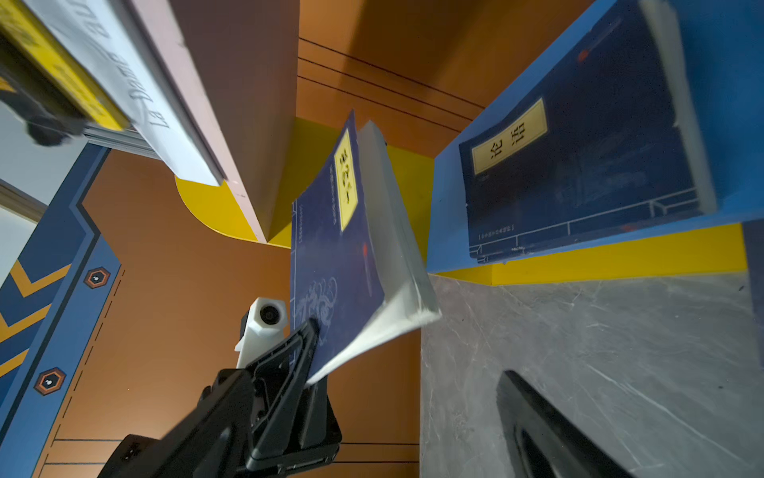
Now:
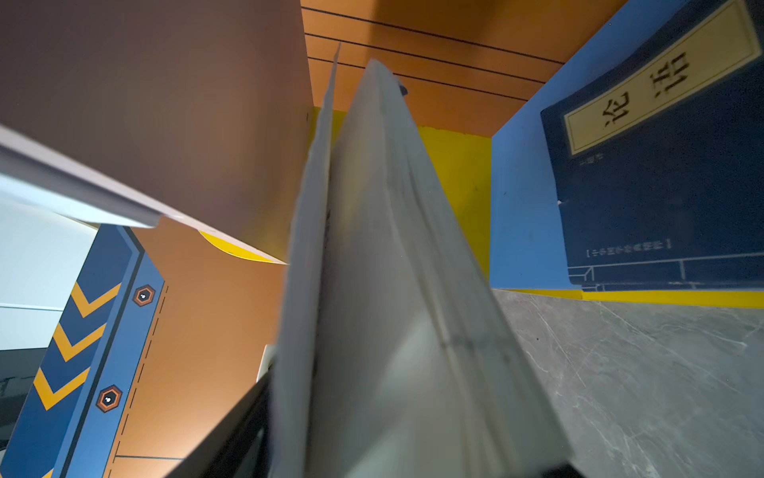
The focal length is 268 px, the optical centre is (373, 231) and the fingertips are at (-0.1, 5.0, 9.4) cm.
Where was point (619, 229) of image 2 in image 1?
[493, 220]
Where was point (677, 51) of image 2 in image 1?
[521, 121]
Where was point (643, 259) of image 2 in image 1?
[502, 237]
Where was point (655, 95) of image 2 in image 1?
[512, 143]
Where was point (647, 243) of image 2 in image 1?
[504, 227]
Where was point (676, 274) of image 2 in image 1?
[514, 243]
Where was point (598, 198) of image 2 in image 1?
[485, 202]
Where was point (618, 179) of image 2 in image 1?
[494, 191]
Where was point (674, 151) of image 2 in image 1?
[516, 176]
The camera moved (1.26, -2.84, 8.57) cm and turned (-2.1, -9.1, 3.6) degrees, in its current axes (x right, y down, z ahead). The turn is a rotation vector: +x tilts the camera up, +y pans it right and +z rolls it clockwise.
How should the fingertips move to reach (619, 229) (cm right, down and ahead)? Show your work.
Match in image 1: (493, 220)
Lens distortion: small
Without the rotation = (493, 220) rotated by (2.1, 9.1, -3.6) degrees = (548, 199)
Shift in x = 548 - 619 = -71 px
Pixels from centre = 548 - 373 = 175 px
Depth = (focal length * move right - pixels from centre * move ahead) / shift = (268 * 1.26 - 175 * 8.57) / (-71) = (337.68 - 1499.75) / (-71) = -1162.07 / (-71) = 16.4 cm
Right of the camera = (x - centre x) * depth / focal length = (619 - 373) * 16.4 / 268 = 15.1 cm
Down from the camera = (y - centre y) * depth / focal length = (229 - 231) * 16.4 / 268 = -0.1 cm
From the fingertips = (right, down, depth) - fingertips = (15.1, -0.1, 16.4) - (-0.1, 5.0, 9.4) = (15.2, -5.1, 7.0) cm
Between the fingers? no
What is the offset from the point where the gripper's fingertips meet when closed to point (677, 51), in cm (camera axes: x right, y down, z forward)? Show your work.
Match in image 1: (521, 121)
Lens distortion: small
Without the rotation = (521, 121) rotated by (2.1, 9.1, -3.6) degrees = (577, 85)
Shift in x = 577 - 677 = -100 px
Pixels from centre = 577 - 373 = 204 px
Depth = (focal length * move right - pixels from centre * move ahead) / shift = (268 * 1.26 - 204 * 8.57) / (-100) = (337.68 - 1748.28) / (-100) = -1410.6 / (-100) = 14.1 cm
Right of the camera: about 16.1 cm
Down from the camera: about -8.8 cm
From the fingertips = (right, down, depth) - fingertips = (16.1, -8.8, 14.1) - (-0.1, 5.0, 9.4) = (16.2, -13.8, 4.7) cm
Between the fingers? no
